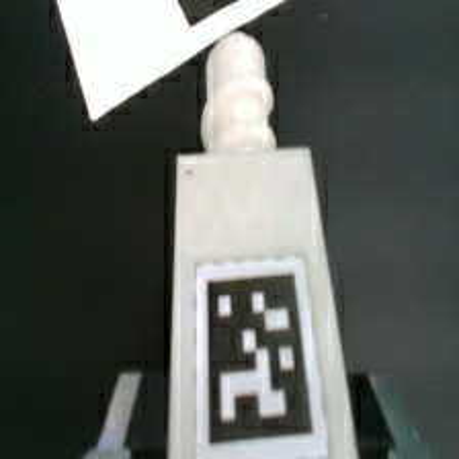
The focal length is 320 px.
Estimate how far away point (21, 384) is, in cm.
9.7
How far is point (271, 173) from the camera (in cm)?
8.1
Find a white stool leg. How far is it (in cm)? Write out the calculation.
Location: (251, 267)
Opposite edges: (175, 245), (324, 245)
Span in pixels = 324 - 175 = 149 px
Actual span: about 3.4 cm
Distance = focal length * actual span / span in pixels = 320 * 3.4 / 149 = 7.3 cm
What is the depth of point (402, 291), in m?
0.11
